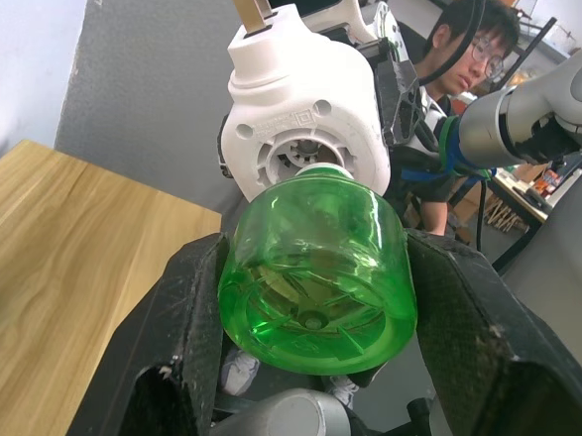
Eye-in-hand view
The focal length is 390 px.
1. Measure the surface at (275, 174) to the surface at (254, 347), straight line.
The distance separating the surface at (275, 174) and the surface at (254, 347) is roughly 2.2 in.
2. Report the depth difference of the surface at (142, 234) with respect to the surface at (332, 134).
The distance from the camera to the surface at (142, 234) minus the distance to the surface at (332, 134) comes out to 13.8 in.
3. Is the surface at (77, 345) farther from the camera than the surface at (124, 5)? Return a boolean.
False
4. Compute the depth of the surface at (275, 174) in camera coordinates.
The surface at (275, 174) appears at a camera distance of 5.0 in.
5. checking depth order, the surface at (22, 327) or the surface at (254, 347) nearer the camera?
Between the surface at (254, 347) and the surface at (22, 327), the nearer to the camera turns out to be the surface at (254, 347).
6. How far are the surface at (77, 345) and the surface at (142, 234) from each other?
As the crow flies, the surface at (77, 345) to the surface at (142, 234) is 6.3 in.
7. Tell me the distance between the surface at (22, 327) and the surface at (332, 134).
As the crow flies, the surface at (22, 327) to the surface at (332, 134) is 13.0 in.
